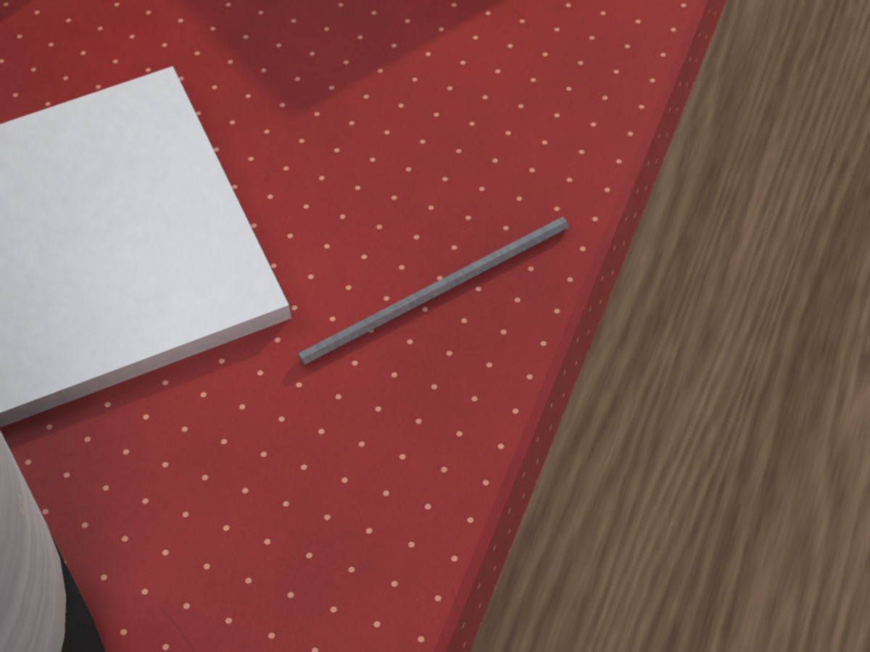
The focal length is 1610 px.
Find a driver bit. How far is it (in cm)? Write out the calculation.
Position in the image: (431, 291)
Endpoints: (300, 359), (566, 222)
Size in pixels = √((566 - 300)² + (359 - 222)²) = 299 px
Actual size ≈ 7.1 cm
Depth = focal length × actual size / size in pixels = 1610 × 7.1 / 299 = 38.2 cm
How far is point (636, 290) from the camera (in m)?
1.28
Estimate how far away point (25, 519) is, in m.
0.26
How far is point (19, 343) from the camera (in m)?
0.36
